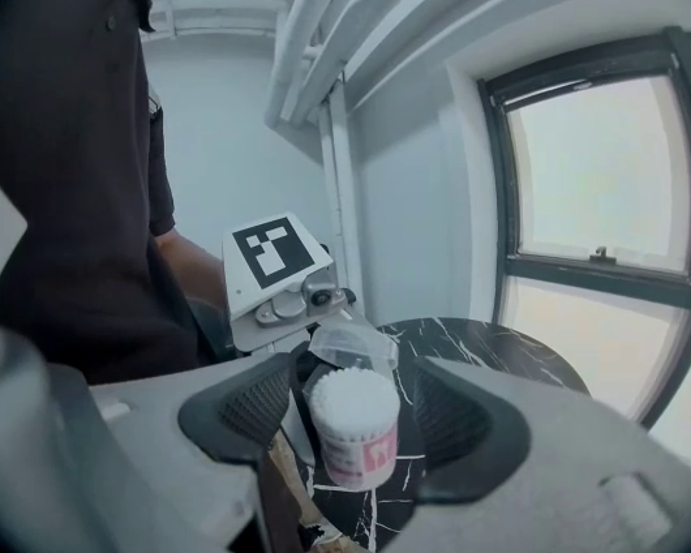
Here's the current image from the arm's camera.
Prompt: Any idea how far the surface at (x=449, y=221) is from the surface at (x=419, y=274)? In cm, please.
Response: 32.2 cm

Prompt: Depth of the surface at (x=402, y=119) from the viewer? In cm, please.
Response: 78.8 cm

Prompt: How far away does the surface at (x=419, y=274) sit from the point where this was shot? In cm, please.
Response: 96.4 cm

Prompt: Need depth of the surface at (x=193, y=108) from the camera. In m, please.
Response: 0.920 m

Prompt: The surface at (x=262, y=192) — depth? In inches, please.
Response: 51.3 in

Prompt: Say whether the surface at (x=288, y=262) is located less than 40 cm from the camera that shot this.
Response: yes

